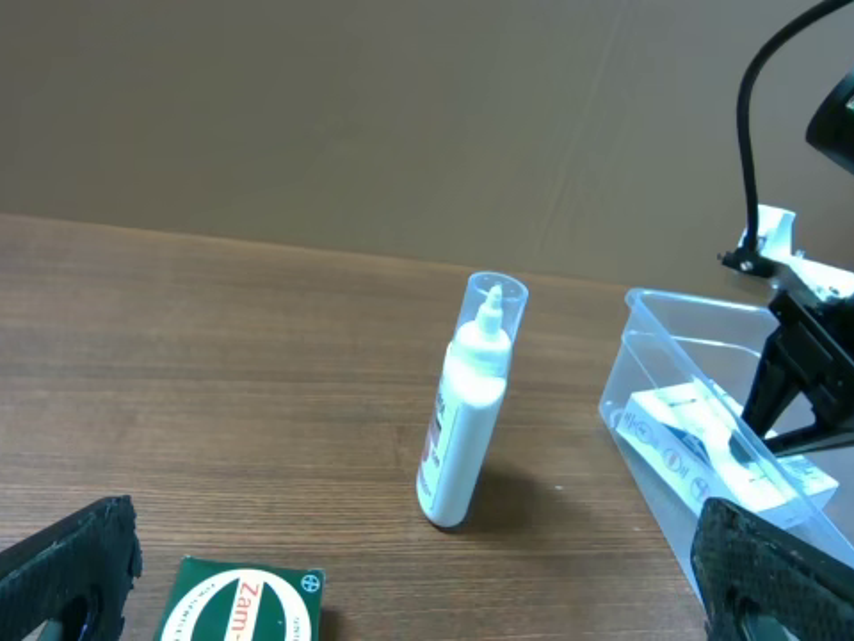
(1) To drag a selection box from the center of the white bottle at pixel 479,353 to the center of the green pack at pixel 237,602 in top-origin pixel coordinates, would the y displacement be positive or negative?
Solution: positive
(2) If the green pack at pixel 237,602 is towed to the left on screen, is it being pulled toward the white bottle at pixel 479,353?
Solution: no
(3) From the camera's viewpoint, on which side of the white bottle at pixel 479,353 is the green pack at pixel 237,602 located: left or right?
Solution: left
